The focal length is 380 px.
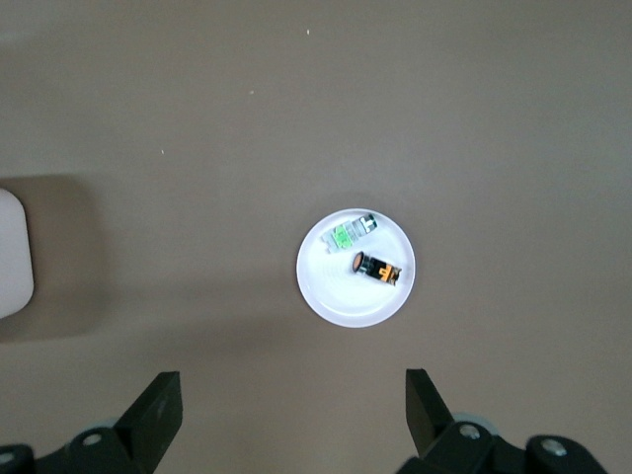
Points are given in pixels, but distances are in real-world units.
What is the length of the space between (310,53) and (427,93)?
0.192m

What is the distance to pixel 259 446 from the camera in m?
0.619

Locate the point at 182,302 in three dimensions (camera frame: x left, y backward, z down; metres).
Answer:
(0.216, -0.606, 0.102)

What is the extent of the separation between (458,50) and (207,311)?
0.571 m

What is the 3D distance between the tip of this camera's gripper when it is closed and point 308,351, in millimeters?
466

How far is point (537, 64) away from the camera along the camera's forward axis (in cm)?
59.9

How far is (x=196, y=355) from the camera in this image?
61.0 cm

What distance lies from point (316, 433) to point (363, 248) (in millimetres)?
311

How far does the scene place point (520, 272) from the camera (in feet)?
2.014

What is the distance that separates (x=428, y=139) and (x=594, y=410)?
0.524 m

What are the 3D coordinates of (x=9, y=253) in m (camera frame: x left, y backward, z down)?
(0.439, -0.537, 0.021)

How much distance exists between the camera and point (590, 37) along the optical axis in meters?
0.599

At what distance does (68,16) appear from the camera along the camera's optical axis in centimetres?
58.2

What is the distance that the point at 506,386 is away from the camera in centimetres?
62.2

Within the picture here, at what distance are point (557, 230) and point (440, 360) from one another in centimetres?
28.2

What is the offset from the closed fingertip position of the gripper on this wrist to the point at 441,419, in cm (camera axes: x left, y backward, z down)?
(-4.8, 5.0, -0.5)

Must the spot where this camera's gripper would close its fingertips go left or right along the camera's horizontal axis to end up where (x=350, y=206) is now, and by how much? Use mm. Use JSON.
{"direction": "right", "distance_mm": 61}

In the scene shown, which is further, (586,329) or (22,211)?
(586,329)

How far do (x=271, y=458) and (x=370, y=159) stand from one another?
510 millimetres

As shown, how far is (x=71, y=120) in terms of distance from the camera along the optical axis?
0.589 m

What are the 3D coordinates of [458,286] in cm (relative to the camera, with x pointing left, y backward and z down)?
(-22.6, -61.3, 7.8)

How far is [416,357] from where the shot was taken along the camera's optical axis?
617mm

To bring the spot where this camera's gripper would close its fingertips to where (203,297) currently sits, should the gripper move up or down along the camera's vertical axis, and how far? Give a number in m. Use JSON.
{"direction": "down", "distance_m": 0.034}
